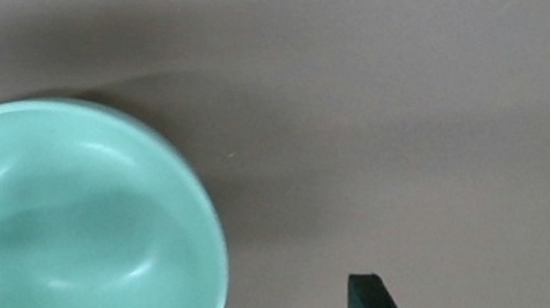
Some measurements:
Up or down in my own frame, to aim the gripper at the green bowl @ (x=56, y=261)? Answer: down
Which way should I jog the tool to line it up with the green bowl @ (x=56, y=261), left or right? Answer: left
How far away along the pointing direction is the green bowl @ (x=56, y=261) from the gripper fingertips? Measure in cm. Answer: 10.7
